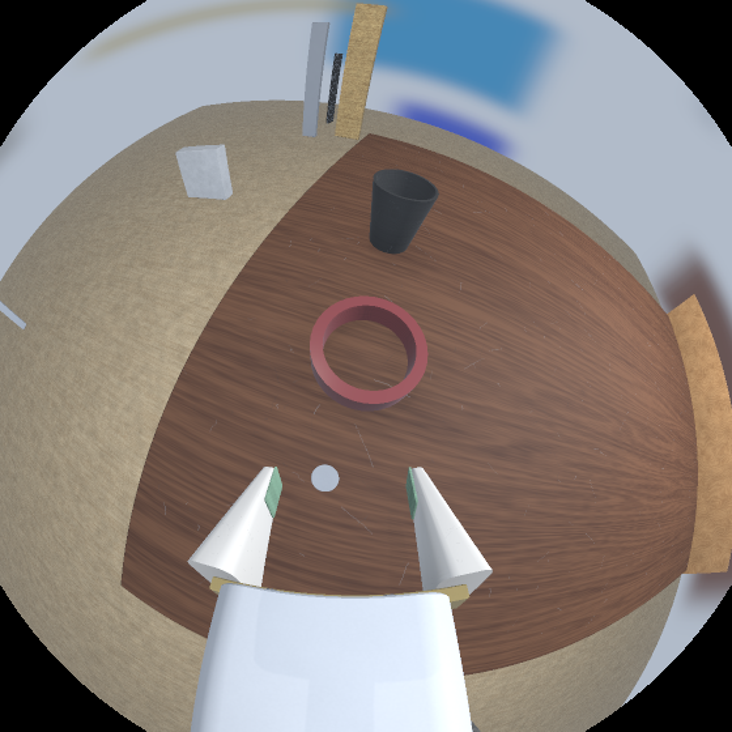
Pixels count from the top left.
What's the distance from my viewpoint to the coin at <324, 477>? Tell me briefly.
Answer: Close to 18.5 cm.
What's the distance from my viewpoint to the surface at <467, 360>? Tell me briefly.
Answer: Close to 24.8 cm.
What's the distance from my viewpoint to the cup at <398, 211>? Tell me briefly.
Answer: Close to 22.3 cm.
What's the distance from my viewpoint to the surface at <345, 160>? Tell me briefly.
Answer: Close to 37.6 cm.
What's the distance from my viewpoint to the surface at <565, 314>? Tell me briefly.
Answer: Close to 31.2 cm.
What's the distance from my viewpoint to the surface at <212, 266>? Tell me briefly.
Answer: Close to 114.2 cm.
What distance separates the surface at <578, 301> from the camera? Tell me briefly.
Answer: It's about 33.6 cm away.
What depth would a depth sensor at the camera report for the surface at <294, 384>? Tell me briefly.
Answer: Estimated at 21.1 cm.
